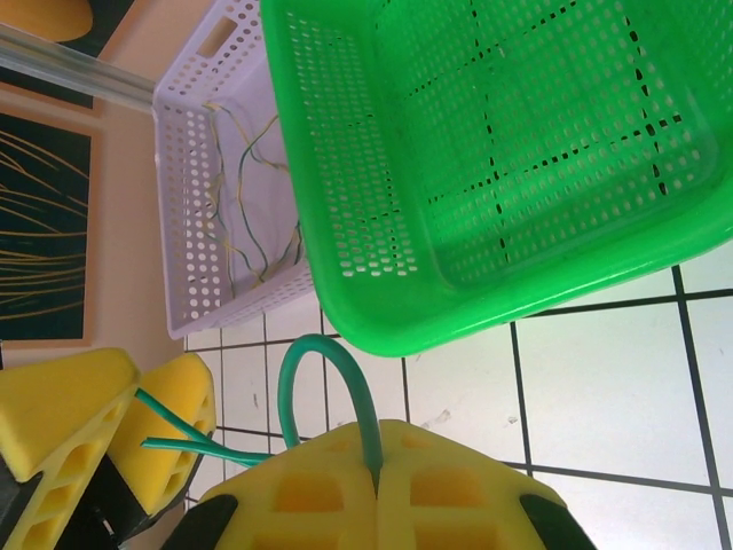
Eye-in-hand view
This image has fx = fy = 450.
For pixel (189, 395) and pixel (659, 470), which is farther from the camera?

Pixel (659, 470).

If I drew a straight line from pixel (659, 470) to pixel (330, 234), how long would it be?

Around 24.2 centimeters, point to point.

Can you estimate how far pixel (233, 348) is from pixel (660, 316)?

Somewhere around 45.7 centimeters.

how far apart pixel (441, 245) and pixel (189, 395)

Straight line: 22.5 centimeters.

Which is nearer to the camera, would you say: pixel (537, 194) or pixel (233, 348)?

Pixel (537, 194), I think.

